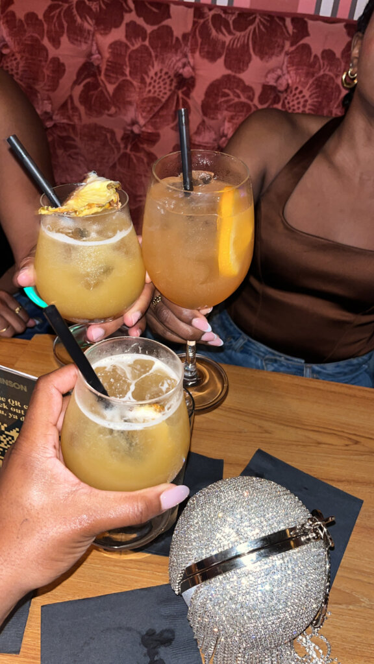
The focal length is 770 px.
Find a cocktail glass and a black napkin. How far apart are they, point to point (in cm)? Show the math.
Cocktail glass: at (199, 246), depth ~ 63.3 cm
Black napkin: at (313, 498), depth ~ 64.5 cm
Offset across the image ~ 23.1 cm
Depth offset = 64.5 - 63.3 = 1.2 cm
Distance = sqrt(offset across the image**2 + depth offset**2) = sqrt(23.1**2 + 1.2**2) = 23.1 cm
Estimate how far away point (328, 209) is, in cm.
95.4
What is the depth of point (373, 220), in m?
0.951
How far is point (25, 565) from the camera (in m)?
0.519
